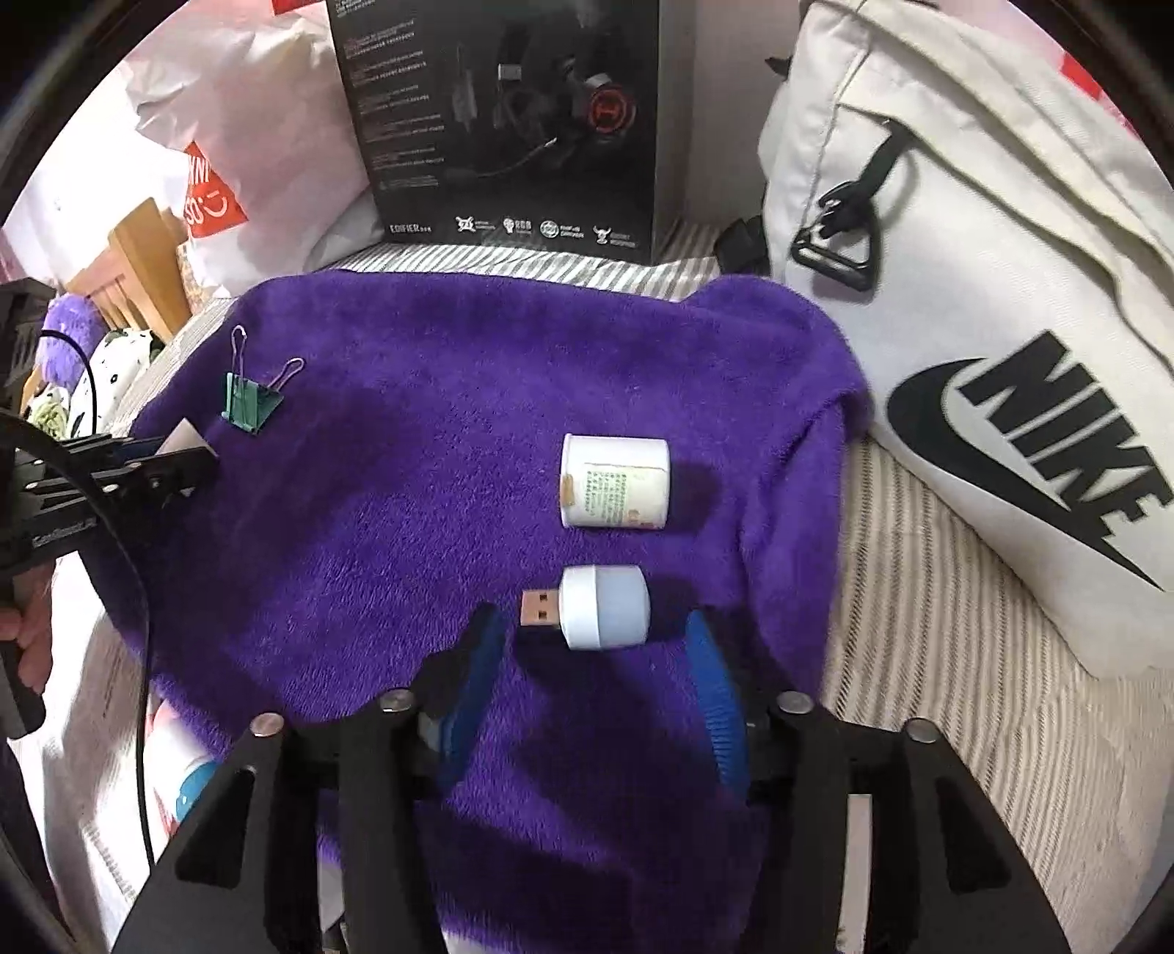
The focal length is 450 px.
I'm about to grab the small white tape roll at (x=613, y=481). How wide is it?
[A] 3.1 centimeters [B] 5.8 centimeters [C] 0.9 centimeters [D] 1.7 centimeters
A
How far back from the lens is the green binder clip at (x=250, y=402)?
[A] 17.7 centimeters [B] 33.8 centimeters
A
Which is more close to camera, the small white tape roll at (x=613, y=481) or the black headset box at (x=532, y=124)?
[A] the small white tape roll [B] the black headset box
A
Estimate the distance that separates the small white tape roll at (x=613, y=481) and the black headset box at (x=532, y=124).
[A] 21.2 centimeters [B] 12.8 centimeters
A
